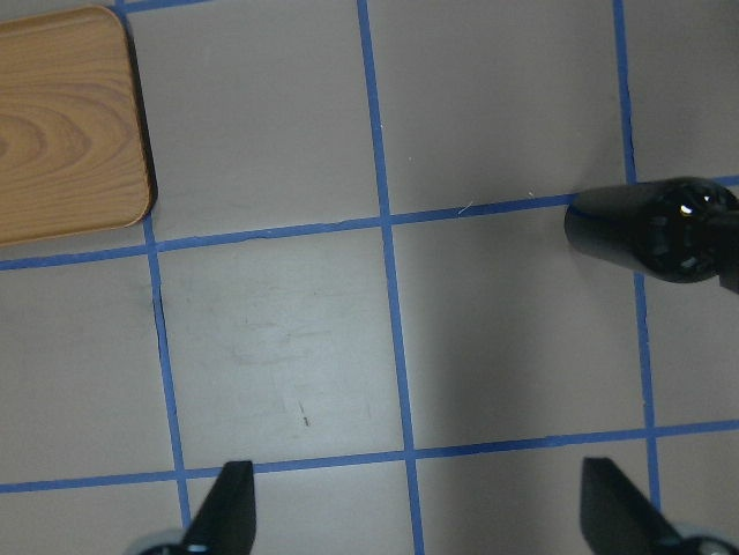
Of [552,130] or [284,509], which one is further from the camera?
[284,509]

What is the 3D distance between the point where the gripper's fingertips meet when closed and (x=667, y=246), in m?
0.266

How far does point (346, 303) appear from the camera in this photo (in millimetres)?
538

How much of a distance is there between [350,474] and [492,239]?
27.9 cm

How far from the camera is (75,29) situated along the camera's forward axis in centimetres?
53.2

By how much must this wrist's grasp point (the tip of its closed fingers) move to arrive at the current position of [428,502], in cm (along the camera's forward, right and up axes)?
(38.7, 4.4, -17.3)

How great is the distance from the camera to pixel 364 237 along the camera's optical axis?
53.3 cm

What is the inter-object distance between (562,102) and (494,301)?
0.203 metres

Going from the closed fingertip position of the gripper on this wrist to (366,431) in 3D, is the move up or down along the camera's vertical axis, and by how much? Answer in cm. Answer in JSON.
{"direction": "down", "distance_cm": 10.0}

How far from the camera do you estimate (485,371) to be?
1.758ft

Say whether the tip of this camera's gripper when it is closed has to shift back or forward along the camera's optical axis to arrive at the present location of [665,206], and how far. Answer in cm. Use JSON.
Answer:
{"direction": "forward", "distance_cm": 18.4}

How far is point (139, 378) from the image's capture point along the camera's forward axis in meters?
0.554

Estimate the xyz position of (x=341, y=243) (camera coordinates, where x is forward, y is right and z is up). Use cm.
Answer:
(53.4, -3.3, 3.3)

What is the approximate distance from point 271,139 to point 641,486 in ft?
1.664

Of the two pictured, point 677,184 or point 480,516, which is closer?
point 677,184

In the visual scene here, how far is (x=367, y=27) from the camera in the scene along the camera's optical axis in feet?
1.705

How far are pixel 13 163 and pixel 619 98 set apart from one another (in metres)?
0.608

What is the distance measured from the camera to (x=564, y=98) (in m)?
0.515

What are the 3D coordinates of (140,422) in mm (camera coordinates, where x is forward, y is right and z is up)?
(557, -245, -152)

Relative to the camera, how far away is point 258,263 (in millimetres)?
540

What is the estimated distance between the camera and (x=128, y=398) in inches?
21.88

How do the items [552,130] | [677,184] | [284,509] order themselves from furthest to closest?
[284,509] > [552,130] > [677,184]

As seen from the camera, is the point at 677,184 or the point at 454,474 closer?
the point at 677,184

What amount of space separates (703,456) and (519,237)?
0.938 ft

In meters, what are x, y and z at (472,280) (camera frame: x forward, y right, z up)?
(0.530, 0.098, -0.004)

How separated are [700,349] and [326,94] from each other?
17.53 inches

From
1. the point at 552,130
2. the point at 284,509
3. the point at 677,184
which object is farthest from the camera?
the point at 284,509
